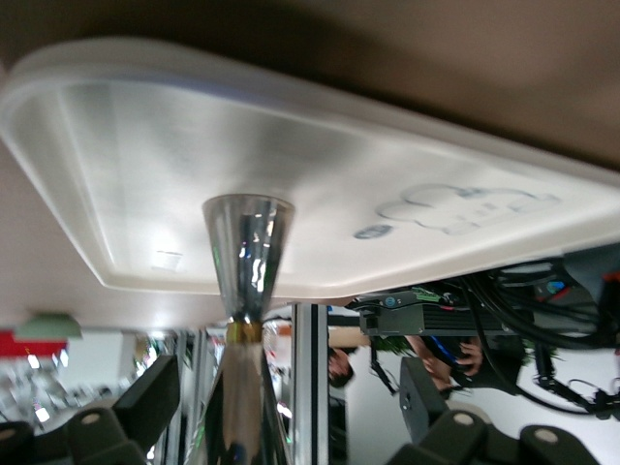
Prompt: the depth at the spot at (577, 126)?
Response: 10.3 centimeters

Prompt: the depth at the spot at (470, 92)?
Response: 8.9 centimeters

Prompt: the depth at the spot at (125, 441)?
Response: 8.9 centimeters

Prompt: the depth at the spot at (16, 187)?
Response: 14.2 centimeters

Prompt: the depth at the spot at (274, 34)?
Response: 7.2 centimeters

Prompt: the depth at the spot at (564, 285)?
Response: 30.1 centimeters

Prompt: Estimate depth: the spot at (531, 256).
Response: 20.2 centimeters

